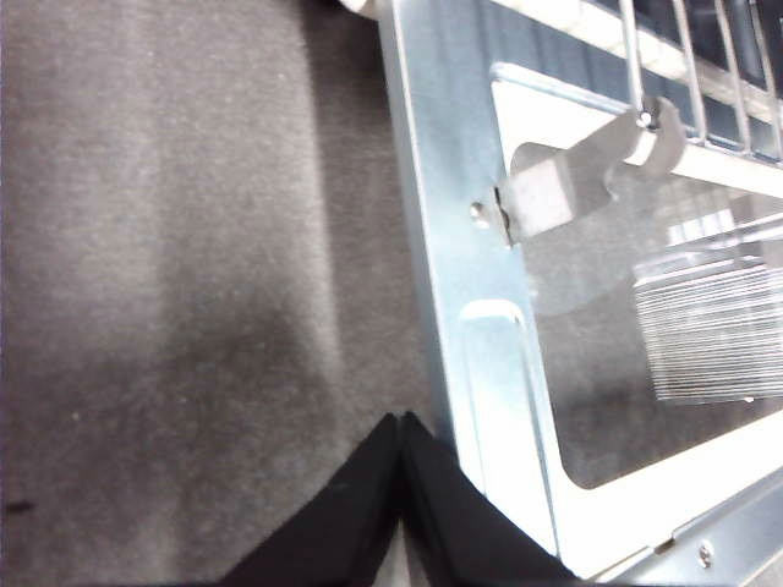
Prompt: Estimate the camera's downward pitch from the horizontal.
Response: roughly 52°

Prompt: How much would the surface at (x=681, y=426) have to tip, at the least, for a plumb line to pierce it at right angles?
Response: roughly 15°

